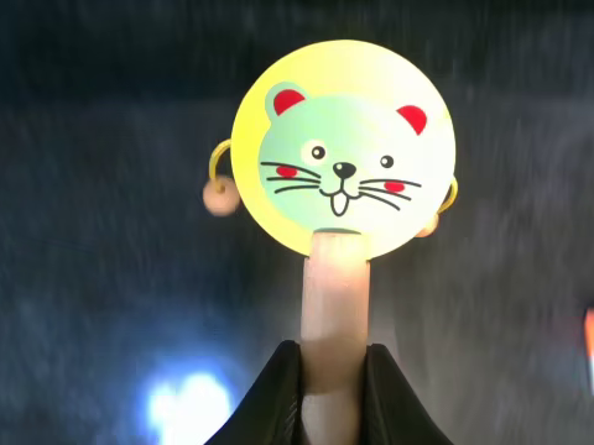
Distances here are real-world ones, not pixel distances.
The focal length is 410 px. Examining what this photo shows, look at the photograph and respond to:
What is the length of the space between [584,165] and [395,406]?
0.277 meters

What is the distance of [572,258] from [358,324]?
24.7 cm

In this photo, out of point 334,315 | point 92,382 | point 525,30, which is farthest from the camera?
point 525,30

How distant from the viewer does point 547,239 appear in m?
0.257

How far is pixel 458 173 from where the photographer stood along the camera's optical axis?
10.05 inches

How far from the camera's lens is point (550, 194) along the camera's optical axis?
10.26 inches

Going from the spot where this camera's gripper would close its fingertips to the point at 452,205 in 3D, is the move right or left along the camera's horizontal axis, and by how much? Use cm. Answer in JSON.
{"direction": "right", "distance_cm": 9.1}

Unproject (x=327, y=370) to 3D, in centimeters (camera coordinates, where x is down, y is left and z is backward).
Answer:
(3.0, -0.6, -8.1)

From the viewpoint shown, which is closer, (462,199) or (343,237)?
(343,237)

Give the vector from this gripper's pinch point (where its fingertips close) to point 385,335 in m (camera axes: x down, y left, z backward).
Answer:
(0.037, -0.044, -0.140)

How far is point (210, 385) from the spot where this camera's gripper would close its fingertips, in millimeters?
150

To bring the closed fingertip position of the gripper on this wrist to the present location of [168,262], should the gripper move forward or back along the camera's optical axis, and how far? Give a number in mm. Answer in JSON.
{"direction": "forward", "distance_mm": 132}

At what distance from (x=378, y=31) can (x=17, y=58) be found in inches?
8.15

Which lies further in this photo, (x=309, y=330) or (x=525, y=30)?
(x=525, y=30)

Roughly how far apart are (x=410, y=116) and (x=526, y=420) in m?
0.250

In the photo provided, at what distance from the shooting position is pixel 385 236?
0.271 feet

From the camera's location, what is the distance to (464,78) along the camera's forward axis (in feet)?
0.859

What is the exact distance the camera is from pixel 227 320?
23.0 cm

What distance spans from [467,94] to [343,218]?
0.731 feet

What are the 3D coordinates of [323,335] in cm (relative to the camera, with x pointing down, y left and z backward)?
(2.3, -0.6, -8.2)

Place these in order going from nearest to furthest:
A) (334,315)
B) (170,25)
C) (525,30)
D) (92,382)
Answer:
(334,315) < (92,382) < (170,25) < (525,30)

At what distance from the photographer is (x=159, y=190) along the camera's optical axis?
234mm

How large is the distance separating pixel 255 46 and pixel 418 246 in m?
0.158

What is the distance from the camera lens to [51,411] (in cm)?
21.7

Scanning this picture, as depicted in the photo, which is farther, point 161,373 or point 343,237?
point 161,373

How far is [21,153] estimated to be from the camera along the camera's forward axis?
228 mm

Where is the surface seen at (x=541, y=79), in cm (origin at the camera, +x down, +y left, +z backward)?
(-10.0, -17.1, -26.8)
